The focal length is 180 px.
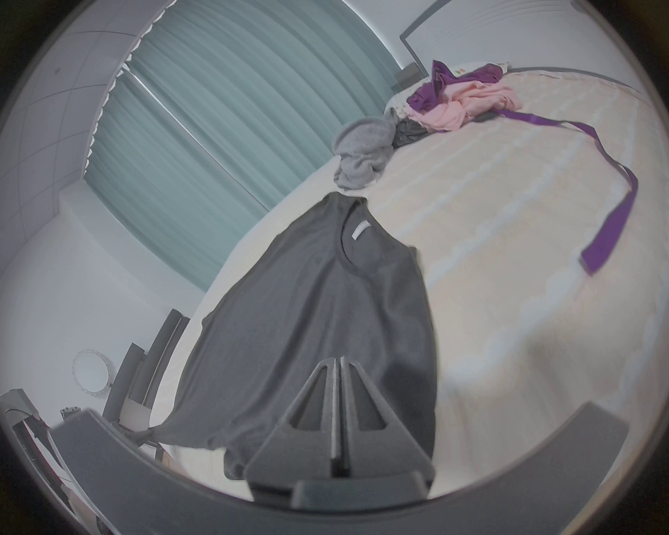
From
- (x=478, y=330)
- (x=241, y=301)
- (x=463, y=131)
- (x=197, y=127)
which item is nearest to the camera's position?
(x=478, y=330)

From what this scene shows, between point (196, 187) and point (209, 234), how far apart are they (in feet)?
1.74

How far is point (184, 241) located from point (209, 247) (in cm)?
34.4

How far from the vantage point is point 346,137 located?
38.0 cm

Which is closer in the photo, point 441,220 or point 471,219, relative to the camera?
point 471,219

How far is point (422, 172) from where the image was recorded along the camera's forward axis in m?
0.25

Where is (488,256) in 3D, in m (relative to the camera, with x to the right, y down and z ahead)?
(0.119, -0.008, 0.113)

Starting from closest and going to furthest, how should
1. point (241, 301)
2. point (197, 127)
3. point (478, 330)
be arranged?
point (478, 330) → point (241, 301) → point (197, 127)

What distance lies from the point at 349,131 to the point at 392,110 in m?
0.17

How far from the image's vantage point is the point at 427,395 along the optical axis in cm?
8.5

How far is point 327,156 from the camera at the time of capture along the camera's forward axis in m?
1.37

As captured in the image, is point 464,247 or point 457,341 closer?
point 457,341

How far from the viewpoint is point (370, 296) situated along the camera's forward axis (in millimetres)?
165

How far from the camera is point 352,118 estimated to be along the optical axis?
1.18 metres

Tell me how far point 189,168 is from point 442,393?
2.10 m

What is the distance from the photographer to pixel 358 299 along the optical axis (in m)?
0.17

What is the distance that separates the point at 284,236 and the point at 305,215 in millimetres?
72

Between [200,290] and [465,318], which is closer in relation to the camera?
[465,318]

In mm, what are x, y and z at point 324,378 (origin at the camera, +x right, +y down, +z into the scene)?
(-4, 51, 76)

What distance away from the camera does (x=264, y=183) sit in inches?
57.80

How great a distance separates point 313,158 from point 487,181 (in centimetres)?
151.0

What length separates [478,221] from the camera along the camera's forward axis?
137mm

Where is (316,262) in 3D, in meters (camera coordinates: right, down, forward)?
(-0.026, -0.008, 0.270)
